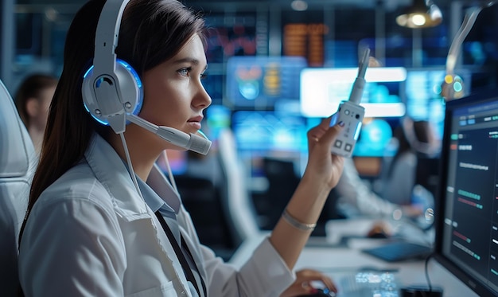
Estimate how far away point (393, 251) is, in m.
1.659
